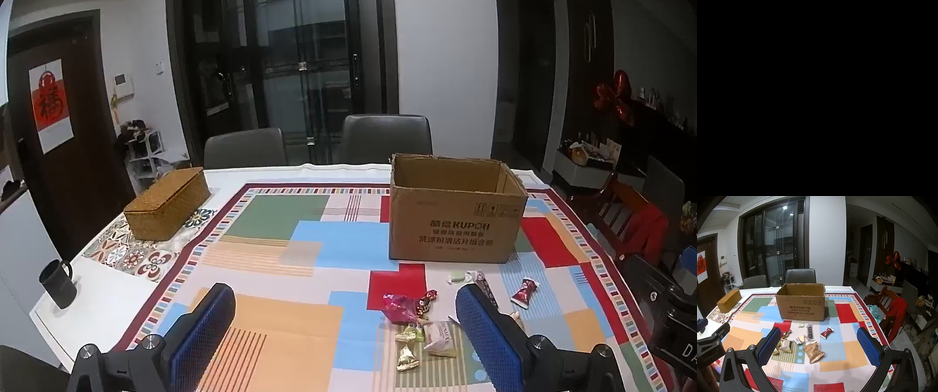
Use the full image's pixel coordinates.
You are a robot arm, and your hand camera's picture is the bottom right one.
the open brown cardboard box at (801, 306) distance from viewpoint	42.6 cm
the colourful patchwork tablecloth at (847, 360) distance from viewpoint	28.9 cm
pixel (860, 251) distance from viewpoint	293.0 cm
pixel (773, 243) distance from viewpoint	134.1 cm
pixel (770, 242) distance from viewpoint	132.3 cm
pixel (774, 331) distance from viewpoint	8.9 cm
